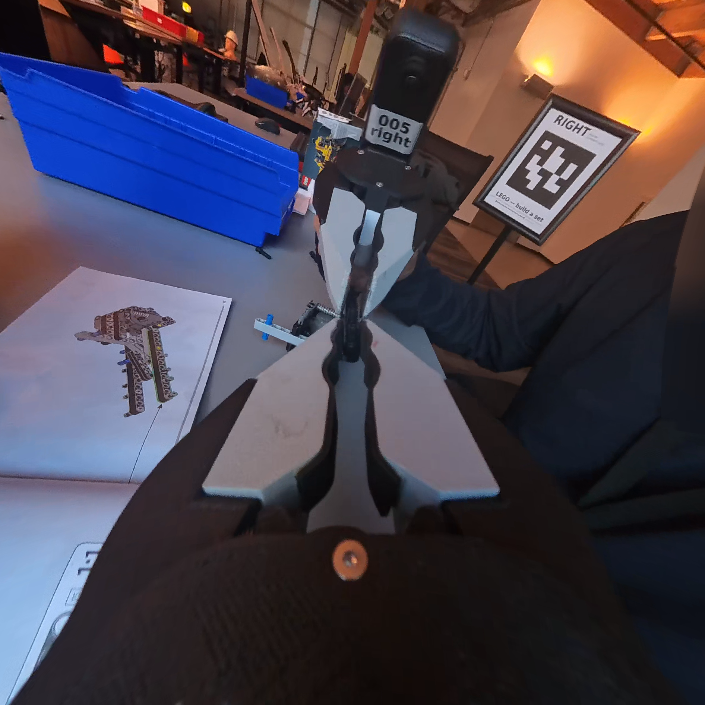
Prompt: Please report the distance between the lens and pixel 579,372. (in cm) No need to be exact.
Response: Around 29 centimeters.

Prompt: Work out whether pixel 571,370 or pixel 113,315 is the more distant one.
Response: Pixel 571,370.

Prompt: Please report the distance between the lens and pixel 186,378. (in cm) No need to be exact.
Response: Around 22 centimeters.

